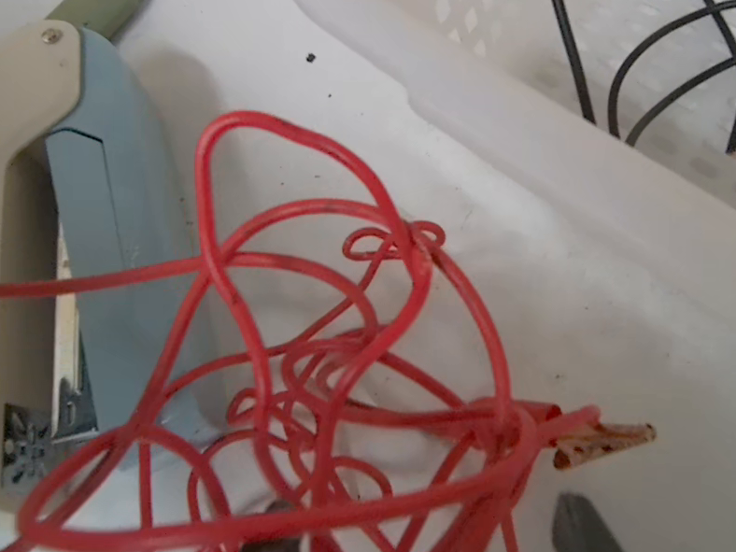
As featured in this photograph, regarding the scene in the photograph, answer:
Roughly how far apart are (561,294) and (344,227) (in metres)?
0.078

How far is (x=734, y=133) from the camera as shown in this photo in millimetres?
204

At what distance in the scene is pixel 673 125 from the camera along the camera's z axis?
0.696ft

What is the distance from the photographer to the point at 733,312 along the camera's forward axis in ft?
0.323

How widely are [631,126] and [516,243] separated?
0.059m

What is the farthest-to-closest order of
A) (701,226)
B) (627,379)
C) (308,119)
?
(308,119), (627,379), (701,226)

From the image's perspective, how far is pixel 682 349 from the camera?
7.65 inches

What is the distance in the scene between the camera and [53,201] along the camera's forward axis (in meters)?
0.221

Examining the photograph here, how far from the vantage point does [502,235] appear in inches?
8.50

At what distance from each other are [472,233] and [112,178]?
120mm

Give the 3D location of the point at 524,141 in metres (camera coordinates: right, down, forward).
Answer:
(0.029, -0.023, 0.111)

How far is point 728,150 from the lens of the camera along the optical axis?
20.4 cm

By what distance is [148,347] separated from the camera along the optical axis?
0.189 metres

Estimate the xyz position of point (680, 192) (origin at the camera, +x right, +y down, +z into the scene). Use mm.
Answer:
(54, -13, 102)

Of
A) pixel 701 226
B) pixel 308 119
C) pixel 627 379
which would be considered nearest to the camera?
pixel 701 226

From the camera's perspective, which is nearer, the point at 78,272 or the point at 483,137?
the point at 483,137

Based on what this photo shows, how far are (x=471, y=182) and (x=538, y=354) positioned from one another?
6.2cm

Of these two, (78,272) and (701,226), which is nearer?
(701,226)

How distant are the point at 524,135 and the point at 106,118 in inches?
6.23

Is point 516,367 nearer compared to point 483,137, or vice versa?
point 483,137

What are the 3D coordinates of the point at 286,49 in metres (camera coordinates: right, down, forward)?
(-0.033, -0.090, 0.256)

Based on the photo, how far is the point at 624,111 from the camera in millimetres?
217

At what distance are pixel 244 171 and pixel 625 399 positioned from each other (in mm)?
153
